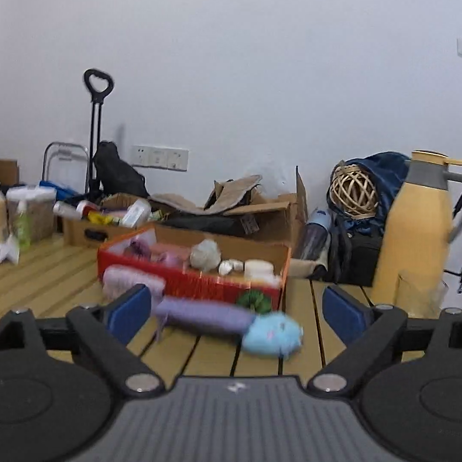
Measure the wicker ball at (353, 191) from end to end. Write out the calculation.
True size ≈ 19.0 cm
Endpoints: (353, 164), (353, 219)
Size in the image = 219 - 164 = 55 px
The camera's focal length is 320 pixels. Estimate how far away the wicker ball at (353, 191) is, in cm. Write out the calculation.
Depth = focal length * true size / size in the image = 320 * 19.0 / 55 = 110.5 cm
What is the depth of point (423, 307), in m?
0.411
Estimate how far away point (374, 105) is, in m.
1.116
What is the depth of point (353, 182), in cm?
103.4
